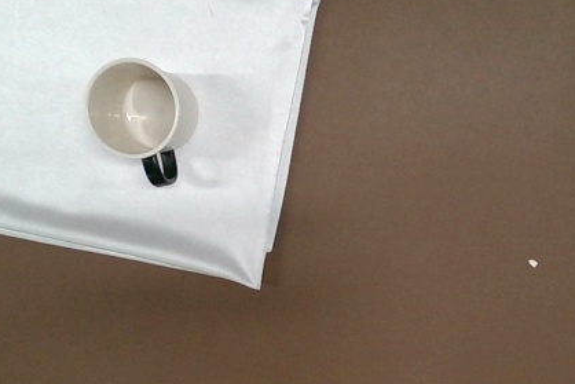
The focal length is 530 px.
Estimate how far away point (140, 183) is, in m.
0.600
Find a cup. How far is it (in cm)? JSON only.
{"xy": [140, 106], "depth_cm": 58.9}
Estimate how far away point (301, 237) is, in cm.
59.7
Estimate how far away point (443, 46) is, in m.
0.562
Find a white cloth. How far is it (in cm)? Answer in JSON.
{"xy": [3, 10], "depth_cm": 58.3}
